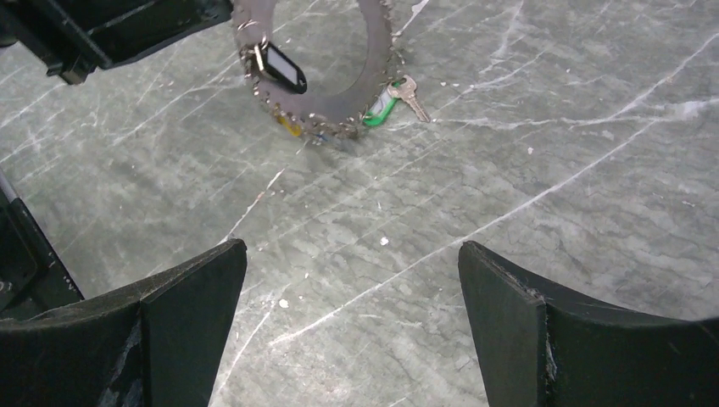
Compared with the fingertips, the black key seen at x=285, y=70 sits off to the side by 5.1 centimetres to the left.
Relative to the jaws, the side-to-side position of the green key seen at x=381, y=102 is 1.9 centimetres to the right.
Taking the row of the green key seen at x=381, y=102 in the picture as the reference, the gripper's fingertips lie below it.
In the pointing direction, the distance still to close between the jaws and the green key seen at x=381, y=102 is 19.5 centimetres.
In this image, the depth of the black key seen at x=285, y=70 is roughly 25.6 centimetres.
